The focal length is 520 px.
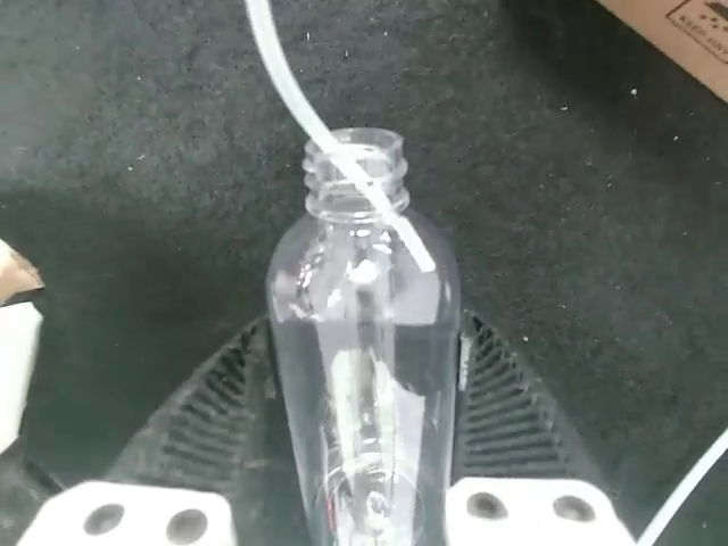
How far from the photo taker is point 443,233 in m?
0.173

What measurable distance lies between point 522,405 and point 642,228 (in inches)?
4.04

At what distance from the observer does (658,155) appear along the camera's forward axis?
0.168m

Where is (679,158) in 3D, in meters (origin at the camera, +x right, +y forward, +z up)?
(0.104, 0.168, 0.035)

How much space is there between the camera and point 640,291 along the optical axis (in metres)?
0.171

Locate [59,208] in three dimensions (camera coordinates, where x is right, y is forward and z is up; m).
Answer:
(-0.103, 0.179, 0.020)

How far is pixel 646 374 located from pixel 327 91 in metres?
0.142

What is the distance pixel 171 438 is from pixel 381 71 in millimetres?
130

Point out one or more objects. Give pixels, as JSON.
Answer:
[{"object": "uncapped bottle", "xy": [362, 256]}, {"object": "thin tube", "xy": [375, 205]}]

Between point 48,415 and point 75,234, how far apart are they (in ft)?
0.215

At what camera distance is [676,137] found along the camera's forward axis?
168 millimetres

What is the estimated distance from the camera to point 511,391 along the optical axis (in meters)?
0.102

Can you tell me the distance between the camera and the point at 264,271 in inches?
6.98

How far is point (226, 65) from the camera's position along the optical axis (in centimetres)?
17.3

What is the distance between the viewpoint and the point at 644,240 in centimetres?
17.0
